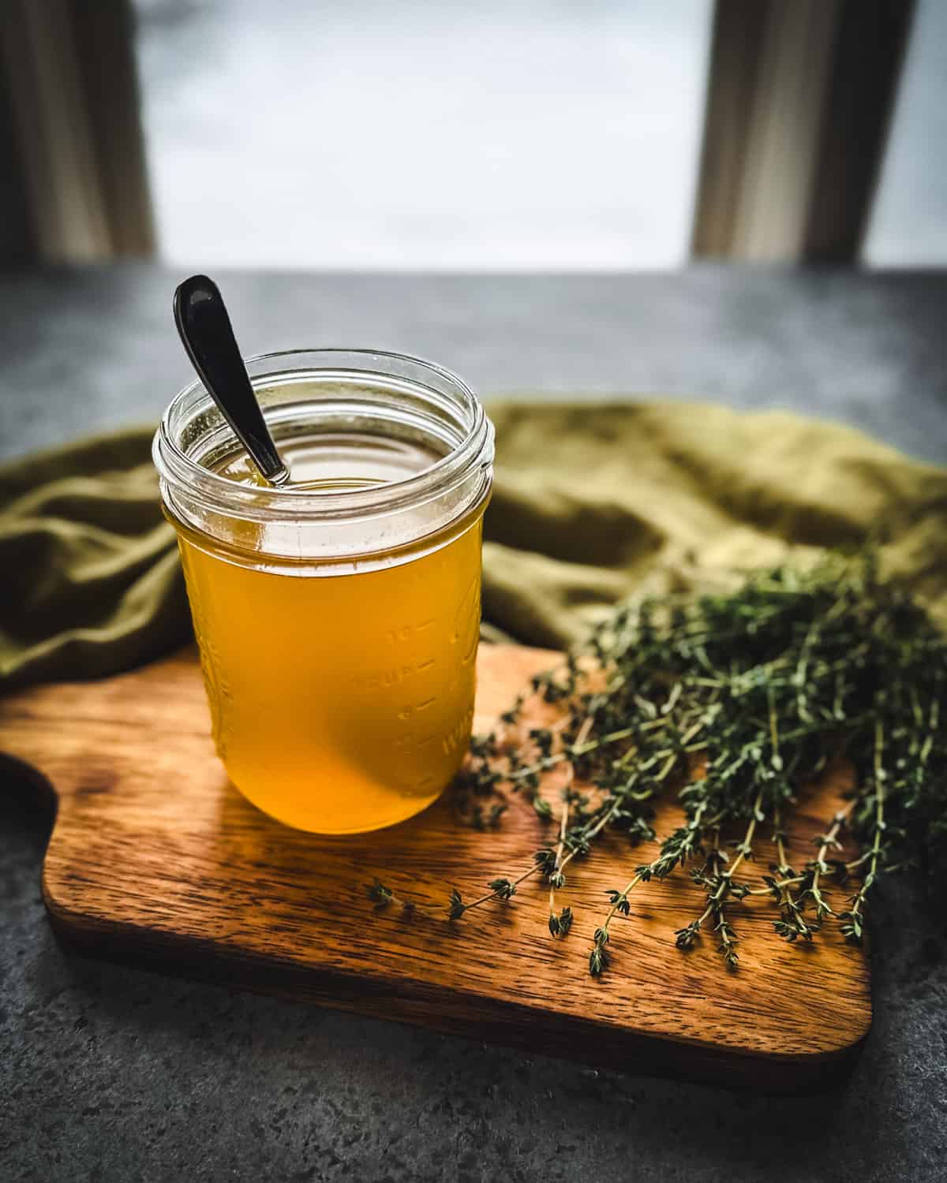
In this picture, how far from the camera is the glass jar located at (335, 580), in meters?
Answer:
around 0.420 meters
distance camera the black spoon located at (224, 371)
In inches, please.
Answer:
around 16.8 inches
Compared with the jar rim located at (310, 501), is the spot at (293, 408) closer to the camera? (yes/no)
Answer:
no
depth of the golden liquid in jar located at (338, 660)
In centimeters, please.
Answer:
around 43.3 centimeters
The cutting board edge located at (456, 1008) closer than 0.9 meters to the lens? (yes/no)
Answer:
yes
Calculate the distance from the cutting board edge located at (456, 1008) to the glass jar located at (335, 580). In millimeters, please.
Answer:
around 118 millimeters
